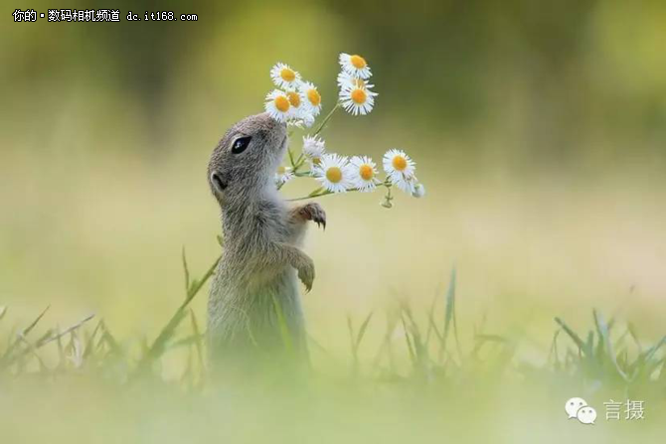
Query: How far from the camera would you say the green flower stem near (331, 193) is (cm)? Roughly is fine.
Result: 98 cm
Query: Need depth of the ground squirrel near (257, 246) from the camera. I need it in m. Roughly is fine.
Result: 1.01 m
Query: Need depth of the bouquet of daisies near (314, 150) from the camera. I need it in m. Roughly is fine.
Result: 1.00 m
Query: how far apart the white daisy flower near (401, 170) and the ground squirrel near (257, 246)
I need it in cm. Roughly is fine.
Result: 11 cm
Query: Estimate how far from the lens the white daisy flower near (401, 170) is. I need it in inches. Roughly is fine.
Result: 38 in
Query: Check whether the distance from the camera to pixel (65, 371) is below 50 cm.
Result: no
